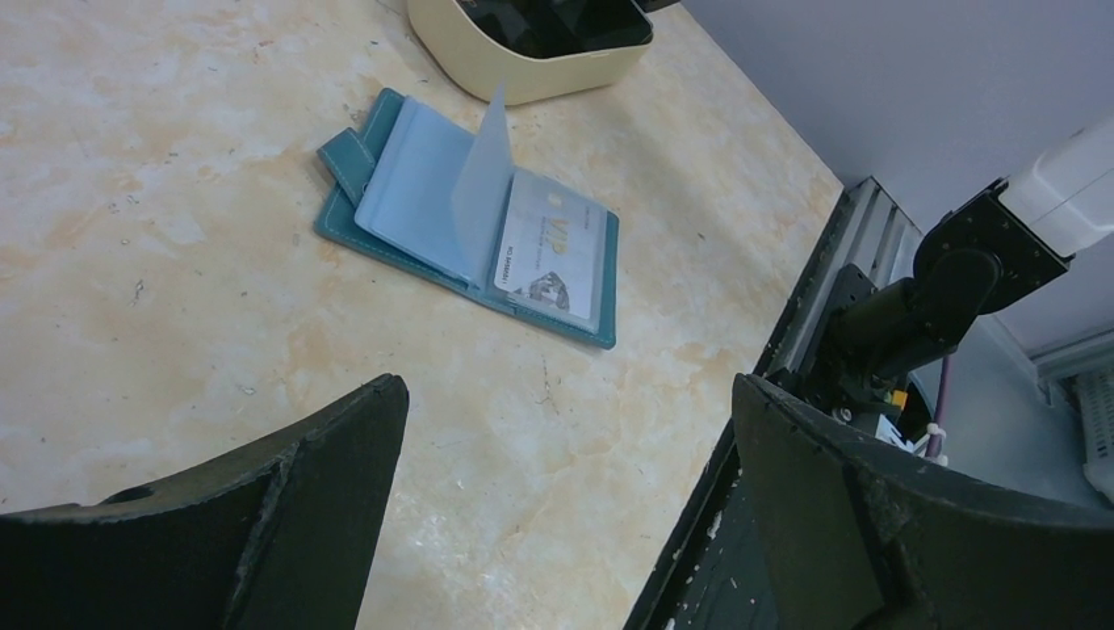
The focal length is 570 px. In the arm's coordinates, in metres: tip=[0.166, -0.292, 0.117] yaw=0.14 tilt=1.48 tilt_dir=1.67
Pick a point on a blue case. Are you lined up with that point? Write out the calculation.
Blue case: pixel (350, 154)
Where the gripper would land if lowered straight down: (430, 495)
Gap right in the image: about -0.068 m
Gap up in the image: about 0.142 m
Image right, in the arm's axes = (cos(yaw), sin(yaw)) = (cos(0.14), sin(0.14)) = (0.990, 0.140)
Image up, in the arm's axes = (-sin(yaw), cos(yaw)) = (-0.140, 0.990)
Move = gap right * image right + gap up * image up = -0.068 * (0.990, 0.140) + 0.142 * (-0.140, 0.990) = (-0.087, 0.131) m
New position = tip + move = (0.166, -0.292) + (-0.087, 0.131) = (0.079, -0.161) m
Distance to move = sqrt((-0.087)^2 + 0.131^2) = 0.157 m
Lined up (within 0.02 m)? 0.157 >= 0.02, so no
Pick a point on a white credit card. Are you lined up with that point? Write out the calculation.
White credit card: pixel (547, 261)
Where the gripper would land if lowered straight down: (430, 495)
Gap right in the image: about 0.040 m
Gap up in the image: about 0.128 m
Image right, in the arm's axes = (cos(yaw), sin(yaw)) = (cos(0.14), sin(0.14)) = (0.990, 0.140)
Image up, in the arm's axes = (-sin(yaw), cos(yaw)) = (-0.140, 0.990)
Move = gap right * image right + gap up * image up = 0.040 * (0.990, 0.140) + 0.128 * (-0.140, 0.990) = (0.022, 0.132) m
New position = tip + move = (0.166, -0.292) + (0.022, 0.132) = (0.188, -0.160) m
Distance to move = sqrt(0.022^2 + 0.132^2) = 0.134 m
Lined up (within 0.02 m)? 0.134 >= 0.02, so no
